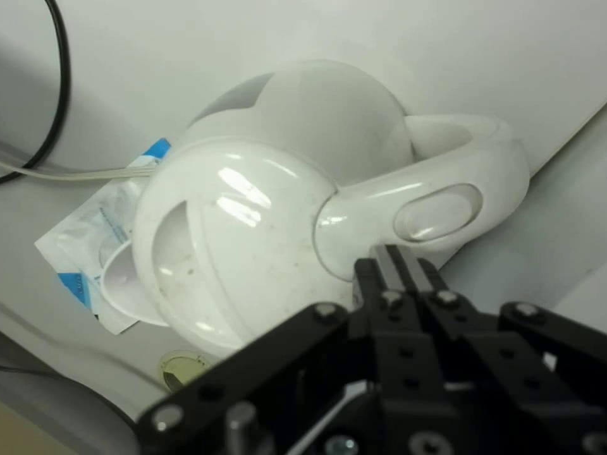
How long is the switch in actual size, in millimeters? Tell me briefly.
I'd say 36 mm.
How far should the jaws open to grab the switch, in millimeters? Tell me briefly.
Looks like 18 mm.
